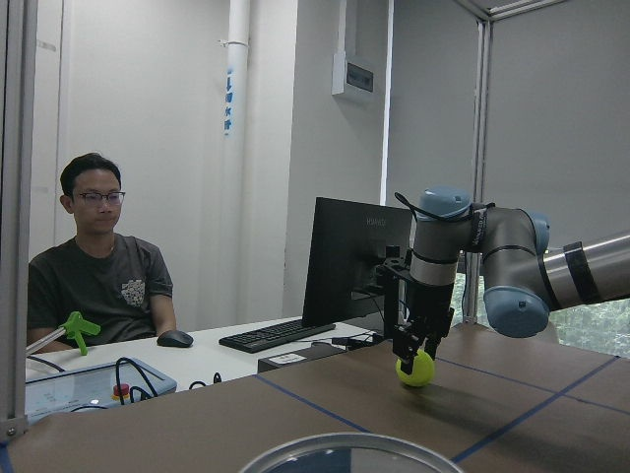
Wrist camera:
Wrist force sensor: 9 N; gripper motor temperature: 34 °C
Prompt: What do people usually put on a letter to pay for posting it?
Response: A postage stamp

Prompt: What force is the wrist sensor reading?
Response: The wrist force sensor reads 9 N.

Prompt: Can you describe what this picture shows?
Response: A robot arm holds a yellow-green ball at a brown table marked with blue lines, while a man in glasses sits at a white desk with a keyboard, mouse and monitor.

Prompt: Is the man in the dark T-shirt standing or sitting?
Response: He is sitting.

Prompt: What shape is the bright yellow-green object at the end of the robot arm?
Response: Round, like a ball

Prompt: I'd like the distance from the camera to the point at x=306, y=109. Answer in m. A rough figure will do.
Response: 2.6

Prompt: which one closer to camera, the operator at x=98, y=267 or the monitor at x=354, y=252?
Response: monitor

